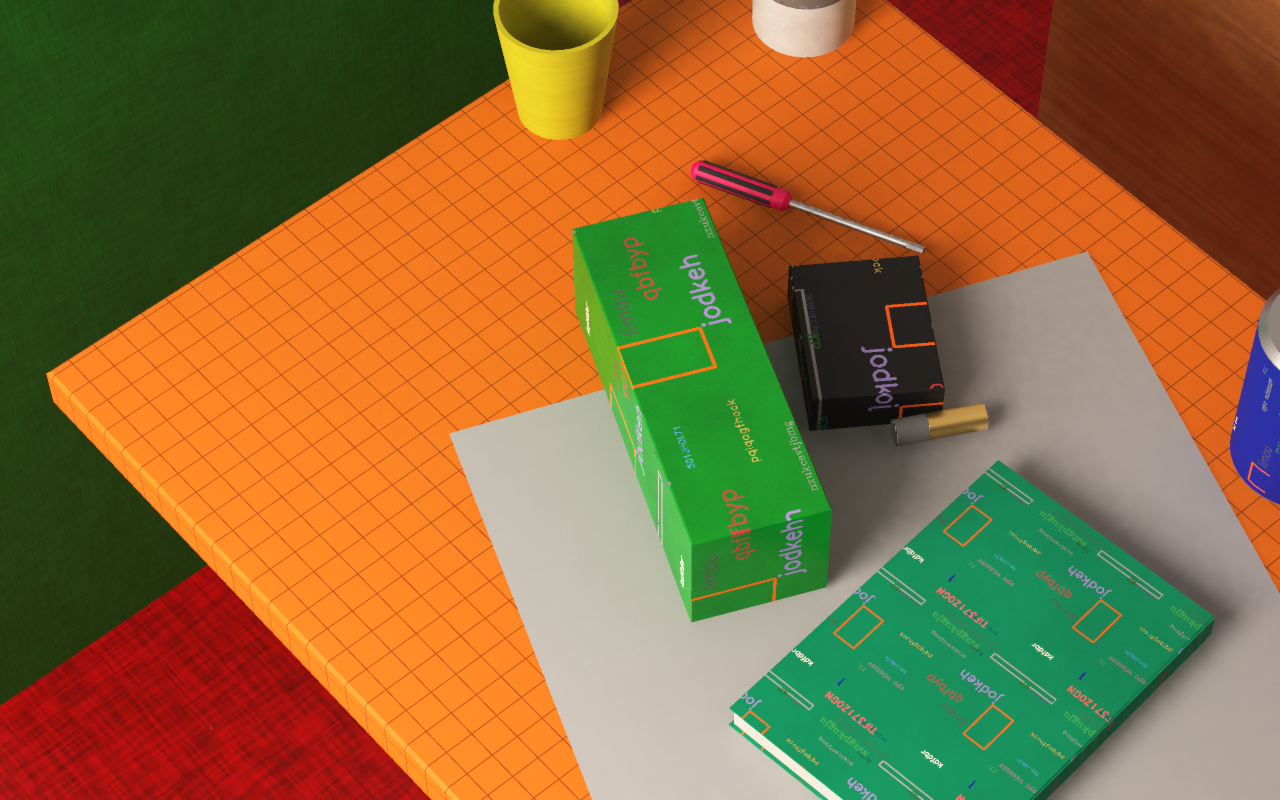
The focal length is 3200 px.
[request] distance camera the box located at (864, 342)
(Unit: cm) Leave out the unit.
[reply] 169
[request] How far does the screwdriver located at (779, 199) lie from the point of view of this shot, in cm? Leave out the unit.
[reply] 177
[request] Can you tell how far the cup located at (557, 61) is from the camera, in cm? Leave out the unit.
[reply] 175
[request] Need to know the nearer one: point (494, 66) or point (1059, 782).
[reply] point (1059, 782)
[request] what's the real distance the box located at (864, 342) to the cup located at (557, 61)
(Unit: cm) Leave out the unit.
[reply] 23
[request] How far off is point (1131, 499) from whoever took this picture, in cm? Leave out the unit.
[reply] 166
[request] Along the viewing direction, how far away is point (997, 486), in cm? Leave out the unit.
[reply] 165
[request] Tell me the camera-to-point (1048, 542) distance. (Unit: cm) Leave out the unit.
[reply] 163
